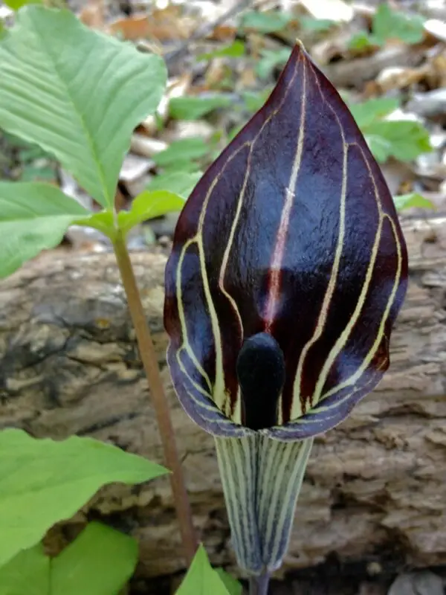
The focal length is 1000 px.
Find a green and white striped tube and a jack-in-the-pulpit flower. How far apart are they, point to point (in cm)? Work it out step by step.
Green and white striped tube: pixel (262, 496), depth ≈ 31.3 cm
Jack-in-the-pulpit flower: pixel (283, 297), depth ≈ 29.3 cm
Offset in the image plane ≈ 6.3 cm
Depth offset = 31.3 - 29.3 = 2.0 cm
Distance = sqrt(offset in the image plane^2 + depth offset^2) = sqrt(6.3^2 + 2.0^2) = 6.6 cm
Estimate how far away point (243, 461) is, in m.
0.307
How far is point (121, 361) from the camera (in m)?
0.406
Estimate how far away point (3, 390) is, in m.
0.401
